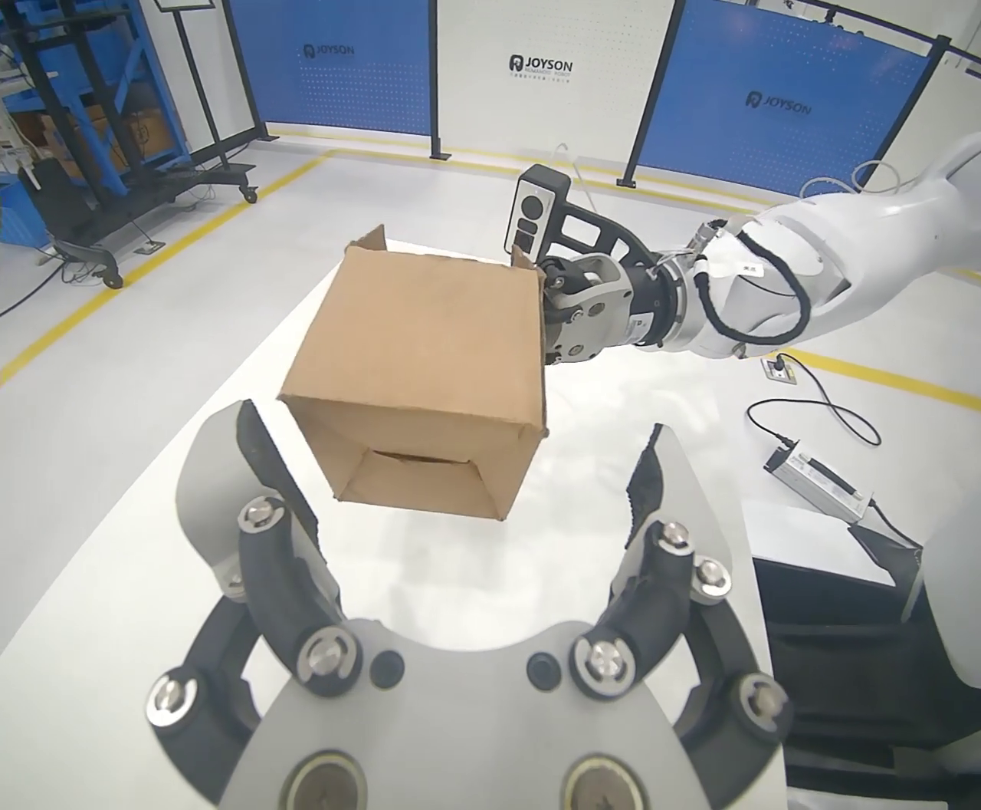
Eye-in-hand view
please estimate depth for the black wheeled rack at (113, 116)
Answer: 167.9 centimeters
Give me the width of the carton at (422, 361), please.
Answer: 7.9 centimeters
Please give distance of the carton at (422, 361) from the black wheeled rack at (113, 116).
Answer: 284.0 centimeters
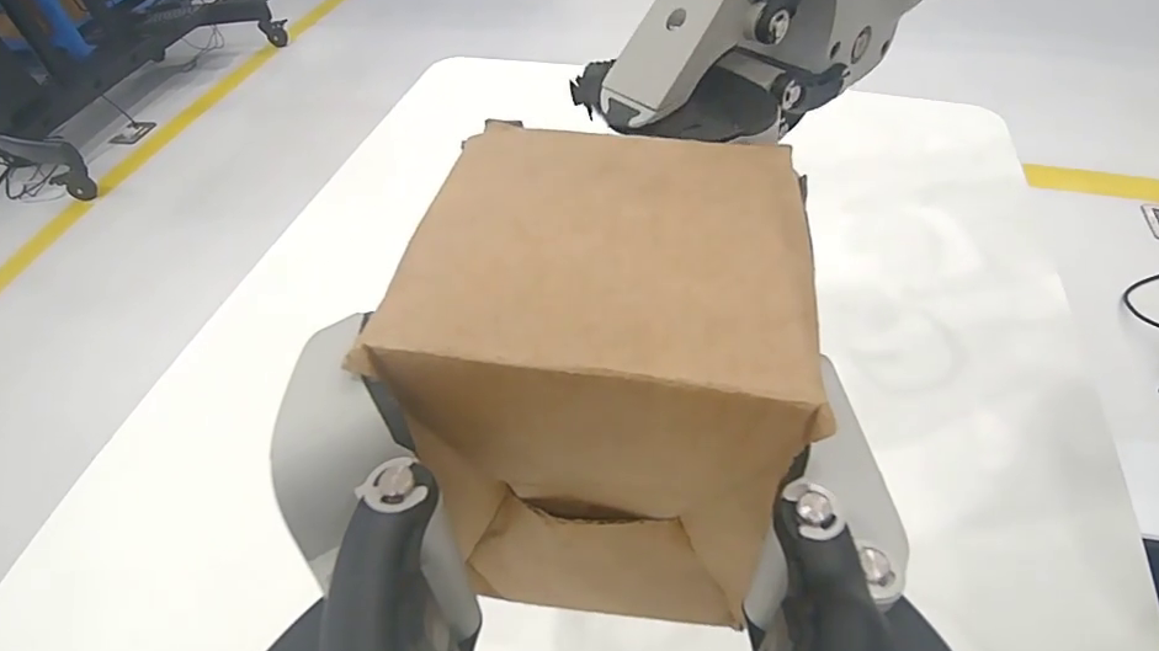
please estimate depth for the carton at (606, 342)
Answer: 9.8 centimeters
